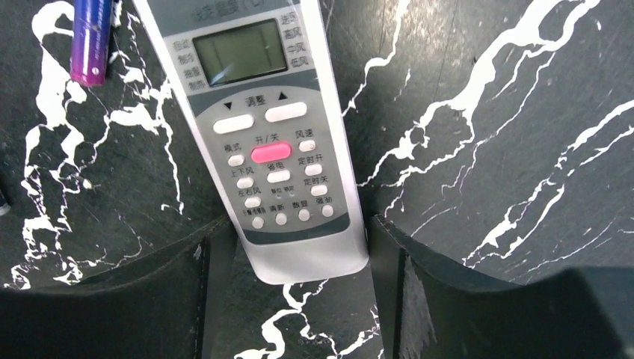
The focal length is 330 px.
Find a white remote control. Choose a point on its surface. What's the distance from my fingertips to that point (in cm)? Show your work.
Where the fingertips would meet: at (300, 221), depth ≈ 14.9 cm
White remote control: at (241, 48), depth ≈ 9.8 cm
Ahead = object depth - fingertip depth = 9.8 - 14.9 = -5.1 cm
Right of the fingertips ≈ -1.5 cm
Down from the fingertips ≈ -5.8 cm
Distance = sqrt(ahead^2 + right^2 + down^2) = sqrt((-5.1)^2 + (-1.5)^2 + (-5.8)^2) = 7.9 cm
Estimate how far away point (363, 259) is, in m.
0.145
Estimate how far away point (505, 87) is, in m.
0.120
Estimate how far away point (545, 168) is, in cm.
13.6
